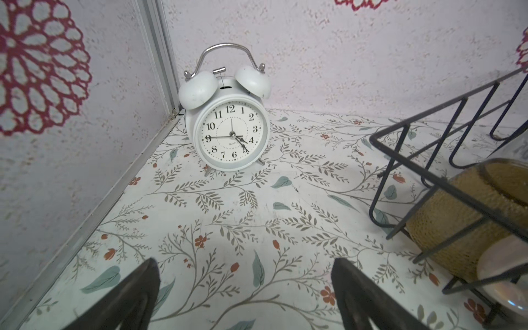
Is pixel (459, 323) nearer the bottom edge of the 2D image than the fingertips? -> Yes.
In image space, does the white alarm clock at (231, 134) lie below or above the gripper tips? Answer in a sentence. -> In the image, the white alarm clock at (231, 134) is above the gripper tips.
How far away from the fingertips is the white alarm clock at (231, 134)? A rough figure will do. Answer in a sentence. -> I'd put it at 166 mm.
